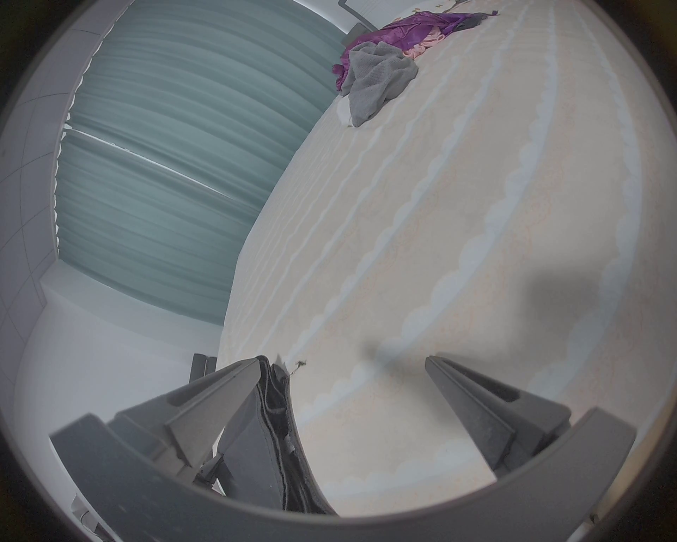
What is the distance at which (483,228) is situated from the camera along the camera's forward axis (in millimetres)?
92

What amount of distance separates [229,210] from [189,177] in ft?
1.470

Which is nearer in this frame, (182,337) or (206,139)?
(206,139)

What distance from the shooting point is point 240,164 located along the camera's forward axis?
1.222 metres

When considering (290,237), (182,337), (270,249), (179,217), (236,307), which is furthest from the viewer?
(182,337)

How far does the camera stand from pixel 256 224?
3.570 ft

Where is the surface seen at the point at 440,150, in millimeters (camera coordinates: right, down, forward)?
(95, -111, 135)

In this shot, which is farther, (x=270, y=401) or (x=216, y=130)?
(x=216, y=130)

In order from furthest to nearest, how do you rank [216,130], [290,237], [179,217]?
[179,217] → [216,130] → [290,237]

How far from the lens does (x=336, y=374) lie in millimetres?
144

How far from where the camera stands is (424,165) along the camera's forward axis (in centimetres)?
14.6

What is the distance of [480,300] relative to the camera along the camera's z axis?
0.270ft

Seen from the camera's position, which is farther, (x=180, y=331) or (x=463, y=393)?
(x=180, y=331)

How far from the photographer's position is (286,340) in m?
0.231

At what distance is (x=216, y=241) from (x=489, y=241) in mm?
1924

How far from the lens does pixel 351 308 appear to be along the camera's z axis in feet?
0.523

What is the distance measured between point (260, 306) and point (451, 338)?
370 mm

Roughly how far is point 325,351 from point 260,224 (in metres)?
0.890

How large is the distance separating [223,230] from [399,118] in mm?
1726

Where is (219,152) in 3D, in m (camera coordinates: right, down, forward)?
(-0.929, -0.921, 1.110)

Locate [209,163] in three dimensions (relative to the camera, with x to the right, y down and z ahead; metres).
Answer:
(-1.019, -0.854, 1.126)

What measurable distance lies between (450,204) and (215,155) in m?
1.675

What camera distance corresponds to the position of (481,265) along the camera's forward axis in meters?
0.087
